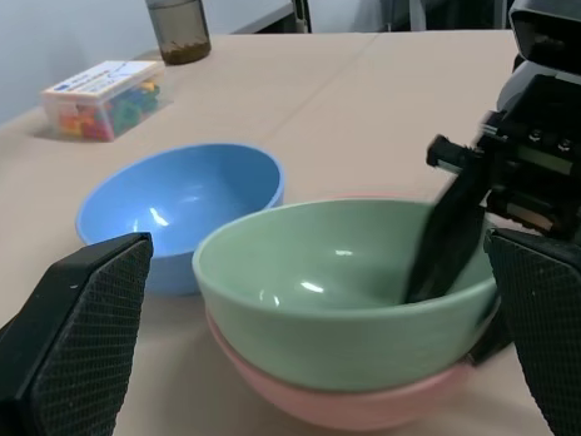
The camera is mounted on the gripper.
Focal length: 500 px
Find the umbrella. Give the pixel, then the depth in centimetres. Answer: umbrella not found
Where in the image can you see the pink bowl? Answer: 356,407
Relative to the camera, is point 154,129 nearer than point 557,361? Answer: nope
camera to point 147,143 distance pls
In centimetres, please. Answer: 53.5
